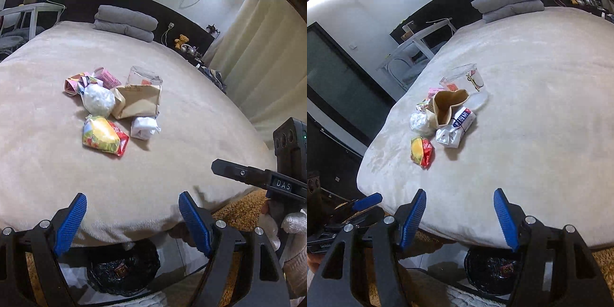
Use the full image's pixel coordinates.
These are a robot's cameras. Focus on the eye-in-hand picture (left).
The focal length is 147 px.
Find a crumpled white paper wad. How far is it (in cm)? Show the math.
Location: (144, 127)
Edges: (131, 128), (160, 128)
Apparent size = 160 - 131 = 29 px
Physical size: about 4.6 cm
Depth = focal length * physical size / apparent size = 147 * 4.6 / 29 = 23.3 cm
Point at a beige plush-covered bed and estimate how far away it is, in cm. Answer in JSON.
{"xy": [14, 141], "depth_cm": 14.6}
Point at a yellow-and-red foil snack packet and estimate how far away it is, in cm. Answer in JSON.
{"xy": [106, 136], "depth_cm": 19.1}
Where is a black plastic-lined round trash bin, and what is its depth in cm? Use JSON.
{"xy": [123, 271], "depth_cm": 45.5}
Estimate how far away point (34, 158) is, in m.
0.15
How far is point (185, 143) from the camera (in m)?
0.29
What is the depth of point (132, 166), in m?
0.21
